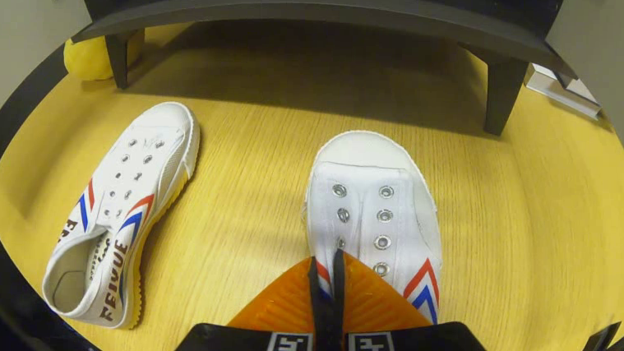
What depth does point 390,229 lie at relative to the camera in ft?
0.481

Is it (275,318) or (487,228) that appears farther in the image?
(487,228)

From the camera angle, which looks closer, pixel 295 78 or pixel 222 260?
pixel 222 260

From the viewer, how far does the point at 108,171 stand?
0.169 meters

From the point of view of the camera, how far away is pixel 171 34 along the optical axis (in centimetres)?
35.6

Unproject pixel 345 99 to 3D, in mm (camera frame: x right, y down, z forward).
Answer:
(34, -89, 258)

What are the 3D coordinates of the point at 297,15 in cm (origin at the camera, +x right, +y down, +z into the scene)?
(-1.2, -12.4, 14.9)

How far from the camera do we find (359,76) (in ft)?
0.912

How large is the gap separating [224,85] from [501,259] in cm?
33.6

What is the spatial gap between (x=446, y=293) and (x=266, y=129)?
21.8cm

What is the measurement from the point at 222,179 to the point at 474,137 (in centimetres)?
24.6

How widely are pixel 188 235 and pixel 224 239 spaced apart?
0.030 m

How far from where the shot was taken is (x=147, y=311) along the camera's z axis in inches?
5.80

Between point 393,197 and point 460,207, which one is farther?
point 460,207

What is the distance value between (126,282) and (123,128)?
0.654 ft

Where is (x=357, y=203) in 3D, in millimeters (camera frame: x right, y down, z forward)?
(27, 19, 154)

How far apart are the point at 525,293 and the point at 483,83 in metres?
0.293

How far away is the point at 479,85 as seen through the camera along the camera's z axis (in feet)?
0.900

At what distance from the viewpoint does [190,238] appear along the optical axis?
0.599 ft

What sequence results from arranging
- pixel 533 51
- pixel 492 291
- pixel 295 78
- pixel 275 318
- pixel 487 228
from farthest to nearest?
1. pixel 295 78
2. pixel 487 228
3. pixel 492 291
4. pixel 533 51
5. pixel 275 318

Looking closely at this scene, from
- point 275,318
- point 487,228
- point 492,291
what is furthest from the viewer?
point 487,228

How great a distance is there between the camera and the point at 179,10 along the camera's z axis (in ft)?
0.492

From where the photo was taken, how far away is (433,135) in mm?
232
